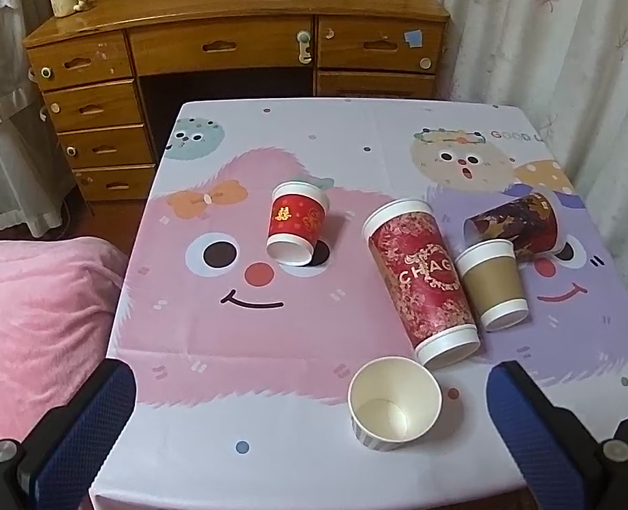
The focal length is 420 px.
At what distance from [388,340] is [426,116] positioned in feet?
1.790

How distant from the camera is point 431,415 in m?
0.403

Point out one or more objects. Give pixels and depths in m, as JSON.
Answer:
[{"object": "tall red cup", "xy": [424, 274], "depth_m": 0.480}, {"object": "cartoon-print counter", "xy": [256, 348], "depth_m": 0.506}, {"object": "white striped cup", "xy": [395, 412], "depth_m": 0.456}, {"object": "brown cup", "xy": [490, 284], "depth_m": 0.500}, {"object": "dark patterned cup", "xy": [519, 227], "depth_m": 0.541}, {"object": "small red cup", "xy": [296, 223], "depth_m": 0.548}]

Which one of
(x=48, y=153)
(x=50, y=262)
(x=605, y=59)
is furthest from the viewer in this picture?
(x=48, y=153)

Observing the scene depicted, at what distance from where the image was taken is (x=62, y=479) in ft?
0.225

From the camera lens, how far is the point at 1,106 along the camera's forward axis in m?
1.112

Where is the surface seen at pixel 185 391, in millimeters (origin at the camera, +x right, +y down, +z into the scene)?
(-154, 165, 467)

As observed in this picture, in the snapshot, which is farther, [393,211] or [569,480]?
[393,211]

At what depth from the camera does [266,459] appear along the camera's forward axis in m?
0.420

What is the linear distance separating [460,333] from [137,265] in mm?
451

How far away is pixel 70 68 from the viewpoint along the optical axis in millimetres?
1124

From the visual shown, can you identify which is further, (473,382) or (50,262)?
(50,262)

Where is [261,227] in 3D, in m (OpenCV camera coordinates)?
(-0.079, -0.041, 0.634)

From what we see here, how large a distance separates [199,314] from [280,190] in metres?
0.206

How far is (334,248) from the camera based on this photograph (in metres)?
0.611

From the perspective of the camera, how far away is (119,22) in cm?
103.6

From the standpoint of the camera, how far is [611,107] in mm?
602

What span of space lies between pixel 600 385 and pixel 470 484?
245 millimetres
